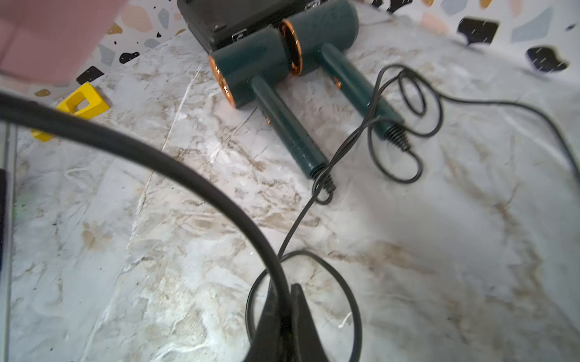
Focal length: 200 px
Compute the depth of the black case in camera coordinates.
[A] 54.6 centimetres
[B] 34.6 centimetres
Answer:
B
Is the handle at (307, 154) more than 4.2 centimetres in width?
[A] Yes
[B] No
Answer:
B
